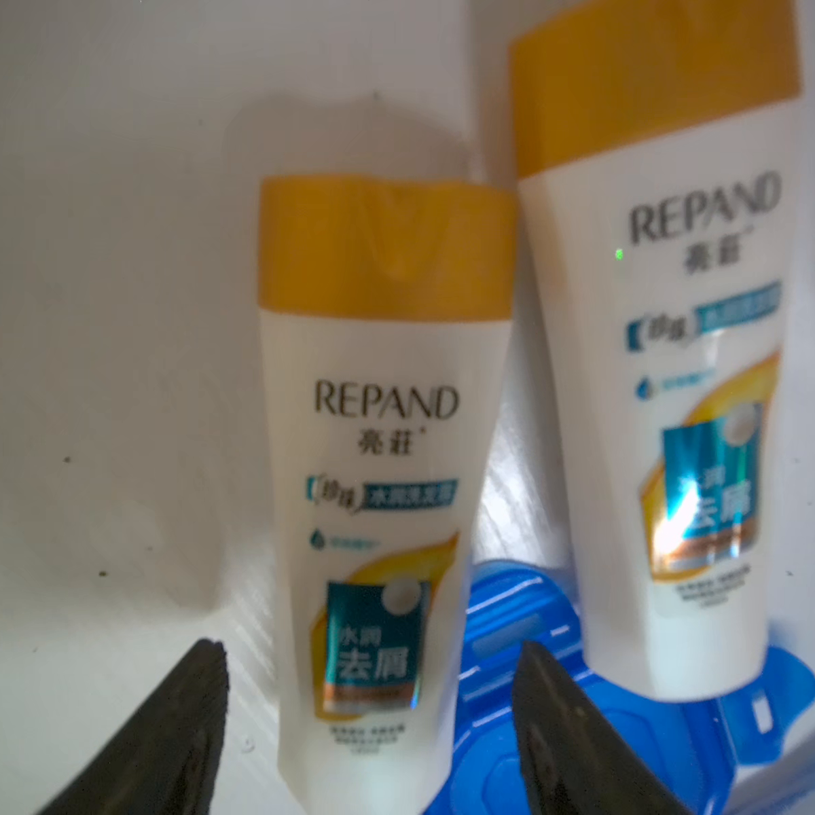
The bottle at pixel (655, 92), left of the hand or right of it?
Right
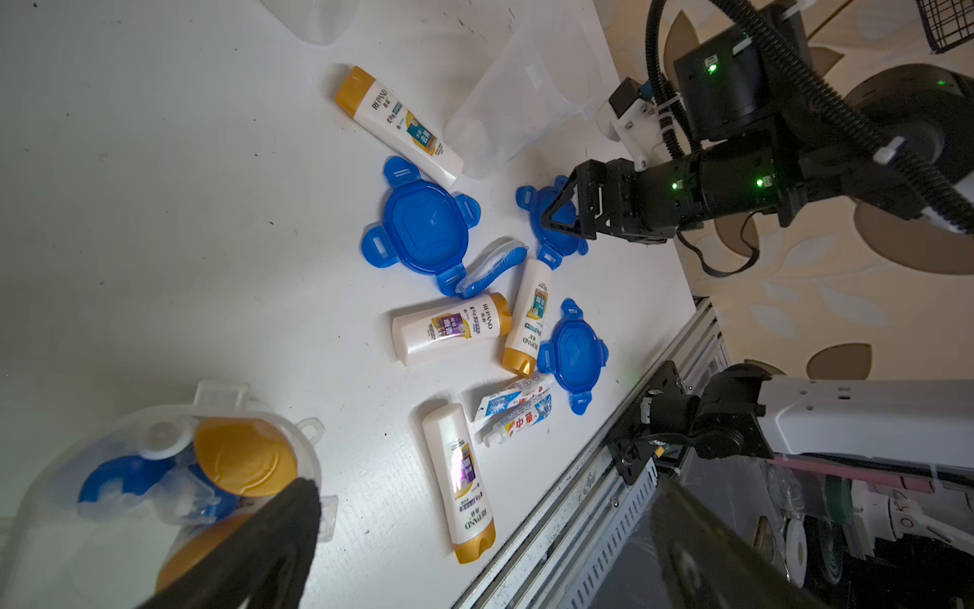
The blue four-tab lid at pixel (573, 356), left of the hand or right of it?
Right
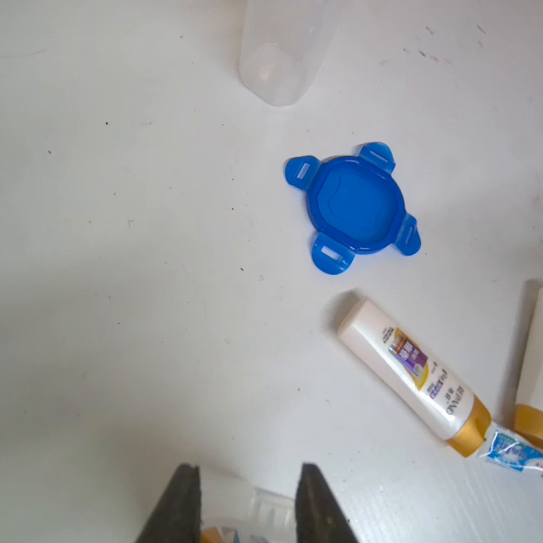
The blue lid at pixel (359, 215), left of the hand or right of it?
Right
